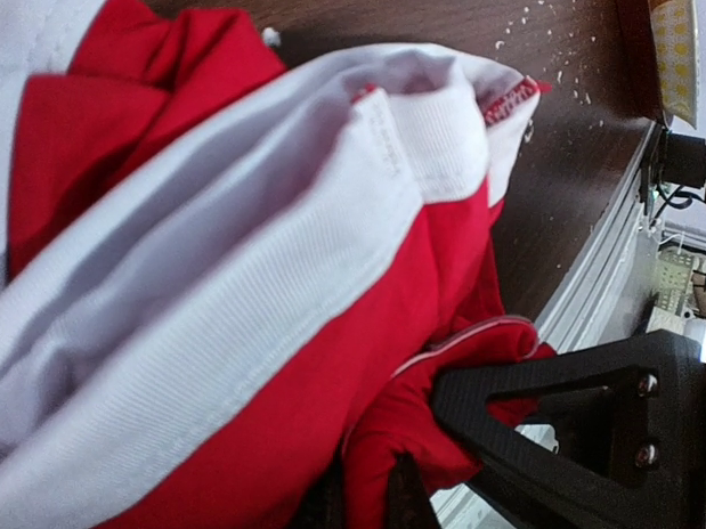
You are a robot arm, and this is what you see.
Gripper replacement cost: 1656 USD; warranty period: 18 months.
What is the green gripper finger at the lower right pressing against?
Red fabric; the gripper finger is black, not green.
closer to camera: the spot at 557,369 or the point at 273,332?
The point at 273,332
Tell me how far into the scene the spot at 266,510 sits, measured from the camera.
Approximately 6.2 centimeters
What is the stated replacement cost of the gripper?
1656 USD
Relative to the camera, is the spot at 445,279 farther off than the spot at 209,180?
Yes
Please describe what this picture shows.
A black gripper is holding a bunched red and white fabric item above a dark brown surface scattered with small white flecks.
